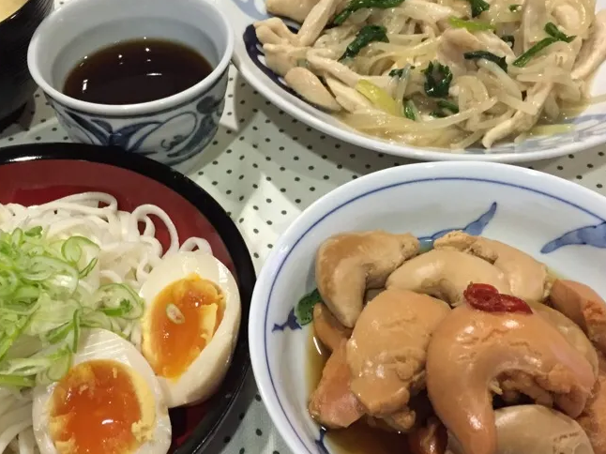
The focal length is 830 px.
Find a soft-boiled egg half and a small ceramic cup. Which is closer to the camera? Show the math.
Soft-boiled egg half: pixel (102, 420), depth ≈ 25.7 cm
Small ceramic cup: pixel (126, 22), depth ≈ 37.1 cm
Comparison: 25.7 < 37.1
Closer to the camera: soft-boiled egg half
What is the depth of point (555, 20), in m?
0.39
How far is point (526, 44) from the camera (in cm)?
37.7
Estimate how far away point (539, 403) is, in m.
0.24
